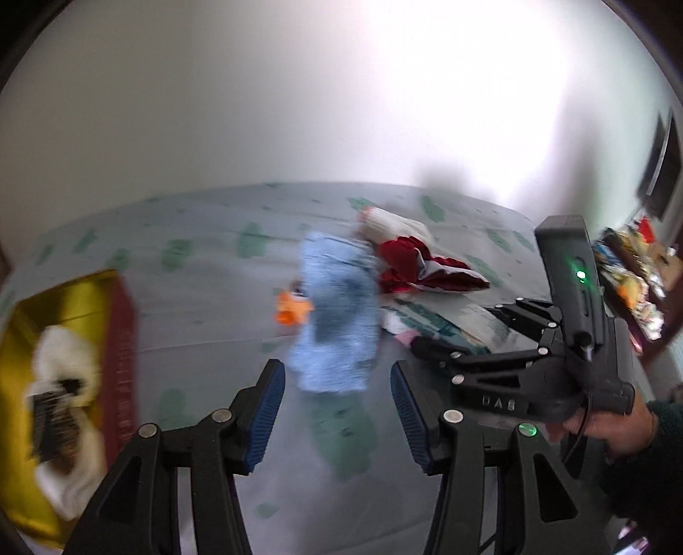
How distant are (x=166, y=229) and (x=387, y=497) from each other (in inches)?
15.61

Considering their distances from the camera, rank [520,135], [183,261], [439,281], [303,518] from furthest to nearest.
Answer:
[520,135], [183,261], [439,281], [303,518]

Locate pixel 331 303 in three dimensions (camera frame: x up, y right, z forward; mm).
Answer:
(-6, -3, 168)

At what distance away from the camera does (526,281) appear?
328mm

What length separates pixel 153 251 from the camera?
27.4 cm

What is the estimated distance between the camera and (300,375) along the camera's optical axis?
0.636 feet

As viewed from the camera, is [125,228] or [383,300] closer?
[383,300]

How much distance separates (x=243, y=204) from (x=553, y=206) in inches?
32.03

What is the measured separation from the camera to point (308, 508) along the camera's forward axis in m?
0.12

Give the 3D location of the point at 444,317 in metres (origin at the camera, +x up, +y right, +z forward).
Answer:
(-0.019, 0.091, 0.209)

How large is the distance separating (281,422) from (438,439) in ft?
0.43

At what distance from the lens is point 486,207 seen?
481 mm

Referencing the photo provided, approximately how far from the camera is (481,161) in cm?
43.2

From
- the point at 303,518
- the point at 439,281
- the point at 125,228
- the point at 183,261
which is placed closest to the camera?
the point at 303,518

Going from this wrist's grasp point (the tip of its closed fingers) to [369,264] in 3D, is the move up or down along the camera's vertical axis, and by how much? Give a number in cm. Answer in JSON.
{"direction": "up", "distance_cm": 5.7}

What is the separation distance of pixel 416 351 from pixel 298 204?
0.28 metres

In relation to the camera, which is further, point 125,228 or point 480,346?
point 125,228

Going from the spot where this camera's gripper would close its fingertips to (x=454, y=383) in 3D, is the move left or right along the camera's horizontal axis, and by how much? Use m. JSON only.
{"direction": "right", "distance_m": 0.071}

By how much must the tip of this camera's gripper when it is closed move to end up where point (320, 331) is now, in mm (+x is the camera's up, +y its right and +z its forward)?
(11, -10, 38)

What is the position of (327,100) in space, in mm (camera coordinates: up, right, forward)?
(296, -14, 319)

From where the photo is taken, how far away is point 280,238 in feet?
1.03

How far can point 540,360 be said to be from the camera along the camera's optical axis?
0.396 ft

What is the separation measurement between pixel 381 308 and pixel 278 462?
0.494 feet

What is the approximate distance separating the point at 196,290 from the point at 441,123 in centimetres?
46.5

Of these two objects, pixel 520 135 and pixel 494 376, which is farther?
pixel 520 135

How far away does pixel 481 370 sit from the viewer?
0.15 metres

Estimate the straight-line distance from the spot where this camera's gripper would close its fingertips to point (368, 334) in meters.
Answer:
0.05
